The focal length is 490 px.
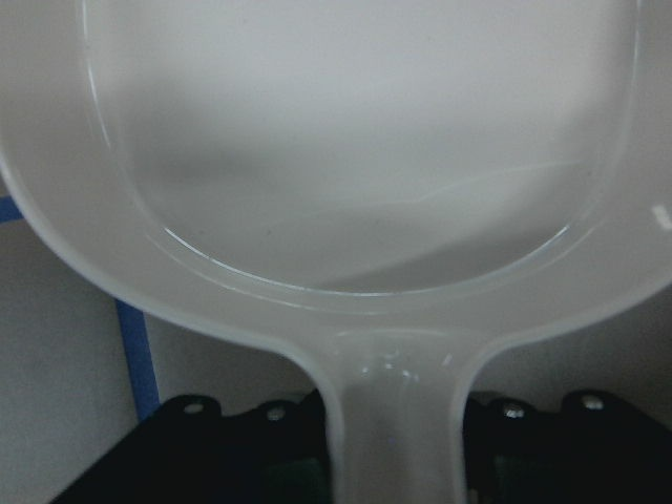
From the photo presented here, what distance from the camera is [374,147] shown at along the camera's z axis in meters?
0.164

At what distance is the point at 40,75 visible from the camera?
0.150 metres

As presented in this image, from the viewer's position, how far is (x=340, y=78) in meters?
0.161

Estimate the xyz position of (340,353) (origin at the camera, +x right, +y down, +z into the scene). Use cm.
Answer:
(0.1, 2.6, 12.8)

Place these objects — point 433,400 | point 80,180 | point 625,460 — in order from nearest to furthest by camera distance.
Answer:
1. point 625,460
2. point 433,400
3. point 80,180

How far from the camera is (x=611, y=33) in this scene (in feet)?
0.533

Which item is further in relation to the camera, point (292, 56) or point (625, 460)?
point (292, 56)

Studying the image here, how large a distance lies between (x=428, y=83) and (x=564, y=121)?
0.048 metres

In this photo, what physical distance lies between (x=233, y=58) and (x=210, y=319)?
8.6 centimetres

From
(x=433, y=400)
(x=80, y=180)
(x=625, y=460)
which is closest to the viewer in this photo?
(x=625, y=460)

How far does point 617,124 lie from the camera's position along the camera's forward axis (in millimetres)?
165

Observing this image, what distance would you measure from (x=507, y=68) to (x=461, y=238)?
0.058 m

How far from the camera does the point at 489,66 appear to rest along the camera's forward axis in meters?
0.161

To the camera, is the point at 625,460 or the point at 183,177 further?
the point at 183,177

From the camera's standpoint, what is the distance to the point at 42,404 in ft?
0.617

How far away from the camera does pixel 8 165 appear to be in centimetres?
13.4

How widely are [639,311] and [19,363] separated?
9.45 inches

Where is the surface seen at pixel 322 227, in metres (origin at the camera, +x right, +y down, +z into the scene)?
(-0.005, -0.009, 0.166)

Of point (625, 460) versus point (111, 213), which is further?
point (111, 213)

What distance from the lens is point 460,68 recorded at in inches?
6.35

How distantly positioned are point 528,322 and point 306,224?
7.7cm

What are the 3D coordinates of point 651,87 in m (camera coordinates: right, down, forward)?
(0.105, -0.056, 0.162)

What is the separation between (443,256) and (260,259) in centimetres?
6.3
